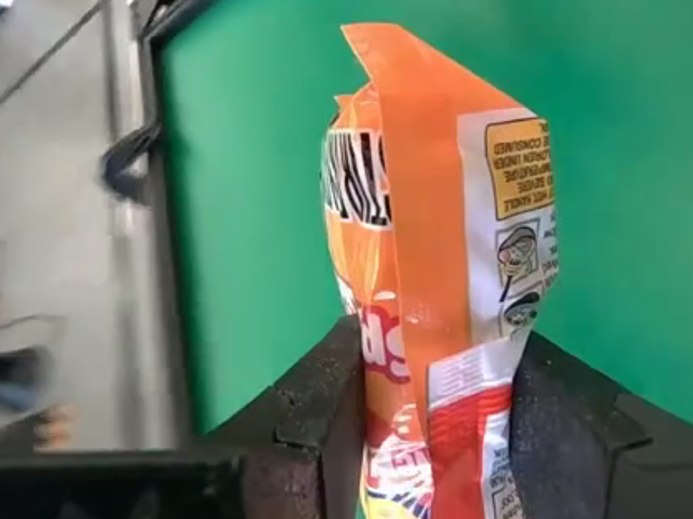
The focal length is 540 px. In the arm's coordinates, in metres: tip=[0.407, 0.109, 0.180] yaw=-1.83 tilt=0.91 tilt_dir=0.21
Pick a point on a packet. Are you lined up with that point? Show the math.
Packet: pixel (426, 276)
Where the gripper would land, going straight down: (432, 341)
Error right in the picture ≈ 0.013 m
Error up in the picture ≈ 0.001 m
Picture right, in the arm's axes = (cos(yaw), sin(yaw)) = (cos(-1.83), sin(-1.83)) = (-0.256, -0.967)
Picture up, in the arm's axes = (-sin(yaw), cos(yaw)) = (0.967, -0.256)
Move = error right × picture right + error up × picture up = 0.013 × (-0.256, -0.967) + 0.001 × (0.967, -0.256) = (-0.002, -0.013) m
Target = tip + move = (0.407, 0.109) + (-0.002, -0.013) = (0.405, 0.096) m
Length of the move = √((-0.002)² + (-0.013)²) = 0.013 m
Lined up (within 0.02 m)? 0.013 < 0.02, so yes
